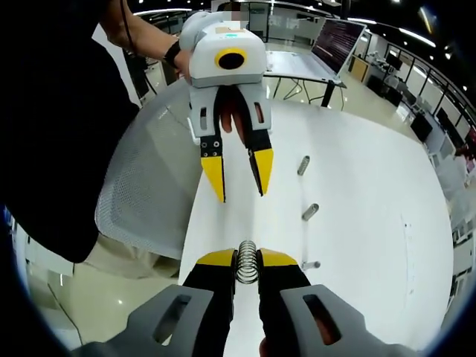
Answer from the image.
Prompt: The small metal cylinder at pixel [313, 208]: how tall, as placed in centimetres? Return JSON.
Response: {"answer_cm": 5.6}

